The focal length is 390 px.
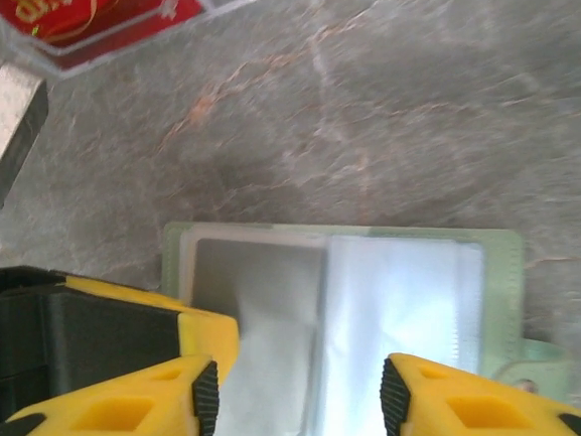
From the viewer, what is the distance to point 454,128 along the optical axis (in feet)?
0.52

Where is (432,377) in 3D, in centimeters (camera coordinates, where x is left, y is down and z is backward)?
(-2.9, 3.2, -7.8)

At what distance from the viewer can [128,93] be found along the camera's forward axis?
0.21 metres

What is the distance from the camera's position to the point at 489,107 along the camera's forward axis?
0.505 ft

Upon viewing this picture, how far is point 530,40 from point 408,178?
0.227 feet

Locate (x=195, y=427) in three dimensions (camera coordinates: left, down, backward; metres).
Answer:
(0.019, 0.042, -0.078)

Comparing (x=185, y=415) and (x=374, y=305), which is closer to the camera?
(x=185, y=415)

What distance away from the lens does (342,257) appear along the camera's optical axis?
6.61 inches

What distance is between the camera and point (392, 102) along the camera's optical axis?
0.17 metres

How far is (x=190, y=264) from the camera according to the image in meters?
0.20

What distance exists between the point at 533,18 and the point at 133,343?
0.18 m

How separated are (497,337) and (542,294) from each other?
0.077 ft

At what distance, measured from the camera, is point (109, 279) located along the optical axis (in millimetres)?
212

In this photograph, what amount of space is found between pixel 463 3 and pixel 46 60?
221mm

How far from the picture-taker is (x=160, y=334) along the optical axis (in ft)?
0.38

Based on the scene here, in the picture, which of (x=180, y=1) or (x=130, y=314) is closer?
(x=130, y=314)

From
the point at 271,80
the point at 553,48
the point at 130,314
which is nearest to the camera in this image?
the point at 130,314

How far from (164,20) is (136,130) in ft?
0.18

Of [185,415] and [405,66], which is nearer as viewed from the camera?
[185,415]

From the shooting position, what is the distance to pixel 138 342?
112 millimetres

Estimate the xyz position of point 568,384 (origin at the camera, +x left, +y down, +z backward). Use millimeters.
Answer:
(-105, 63, -144)

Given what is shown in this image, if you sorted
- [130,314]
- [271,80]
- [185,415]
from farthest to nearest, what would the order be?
[271,80], [130,314], [185,415]

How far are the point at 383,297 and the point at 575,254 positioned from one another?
0.241 feet
